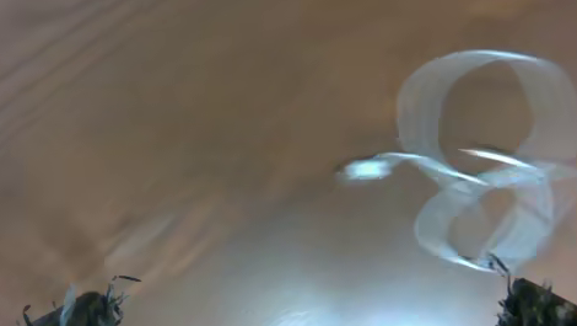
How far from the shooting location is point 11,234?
393 mm

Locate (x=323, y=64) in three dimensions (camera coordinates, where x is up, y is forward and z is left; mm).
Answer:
(84, 346, -30)

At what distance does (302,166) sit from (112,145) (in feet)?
0.585

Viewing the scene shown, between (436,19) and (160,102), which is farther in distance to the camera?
(160,102)

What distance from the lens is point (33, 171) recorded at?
0.385 m

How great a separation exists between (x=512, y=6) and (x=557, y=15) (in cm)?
3.7

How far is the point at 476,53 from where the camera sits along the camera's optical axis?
13.00 inches

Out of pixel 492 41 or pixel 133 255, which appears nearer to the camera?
pixel 492 41

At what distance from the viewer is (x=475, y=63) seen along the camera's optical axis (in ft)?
1.085

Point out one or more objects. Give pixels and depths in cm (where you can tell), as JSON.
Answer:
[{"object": "table", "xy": [155, 108], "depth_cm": 36.7}, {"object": "white cable", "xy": [485, 164]}]

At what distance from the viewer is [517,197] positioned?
1.095 feet

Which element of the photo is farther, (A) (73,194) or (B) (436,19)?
(A) (73,194)

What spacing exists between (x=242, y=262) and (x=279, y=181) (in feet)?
0.274

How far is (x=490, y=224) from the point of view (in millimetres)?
338

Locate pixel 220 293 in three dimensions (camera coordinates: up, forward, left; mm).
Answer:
(-123, 372, 64)

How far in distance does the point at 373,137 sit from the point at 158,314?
0.863 ft

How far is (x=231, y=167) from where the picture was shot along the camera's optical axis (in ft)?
1.187

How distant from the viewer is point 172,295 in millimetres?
378
